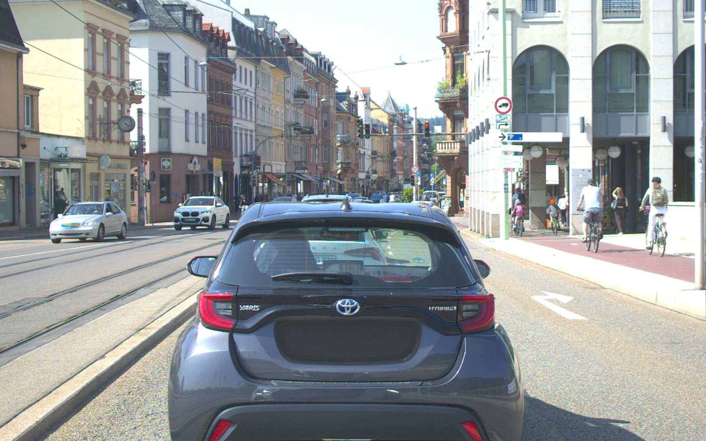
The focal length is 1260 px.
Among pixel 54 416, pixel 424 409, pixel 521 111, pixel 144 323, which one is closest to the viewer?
pixel 424 409

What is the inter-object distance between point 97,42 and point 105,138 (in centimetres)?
515

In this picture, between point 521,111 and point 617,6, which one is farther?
point 617,6

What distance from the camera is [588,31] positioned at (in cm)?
4466

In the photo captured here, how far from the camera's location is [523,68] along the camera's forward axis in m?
44.8

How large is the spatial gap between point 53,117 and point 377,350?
63.2m

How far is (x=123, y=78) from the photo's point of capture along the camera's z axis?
7126cm

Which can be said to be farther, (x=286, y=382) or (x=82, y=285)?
(x=82, y=285)

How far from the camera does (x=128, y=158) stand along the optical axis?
72.0 meters

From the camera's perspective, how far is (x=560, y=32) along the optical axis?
44736 mm

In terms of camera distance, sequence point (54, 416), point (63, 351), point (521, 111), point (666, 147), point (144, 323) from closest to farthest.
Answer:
point (54, 416), point (63, 351), point (144, 323), point (521, 111), point (666, 147)

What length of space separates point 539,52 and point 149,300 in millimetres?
30074

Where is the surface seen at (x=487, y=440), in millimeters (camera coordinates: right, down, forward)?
(643, 1050, 5922)

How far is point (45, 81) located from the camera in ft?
219

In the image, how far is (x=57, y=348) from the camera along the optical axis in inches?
471

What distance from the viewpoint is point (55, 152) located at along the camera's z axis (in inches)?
2398

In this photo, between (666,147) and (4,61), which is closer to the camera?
(666,147)

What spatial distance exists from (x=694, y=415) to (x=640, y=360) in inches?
124

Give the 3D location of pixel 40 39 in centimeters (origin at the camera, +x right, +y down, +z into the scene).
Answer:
(-1642, -927, 6672)

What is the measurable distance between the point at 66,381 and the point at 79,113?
193 ft

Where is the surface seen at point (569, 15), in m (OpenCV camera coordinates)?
(7.79, -7.10, 44.91)

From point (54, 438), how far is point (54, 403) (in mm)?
834

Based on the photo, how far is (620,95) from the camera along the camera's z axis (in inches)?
1771
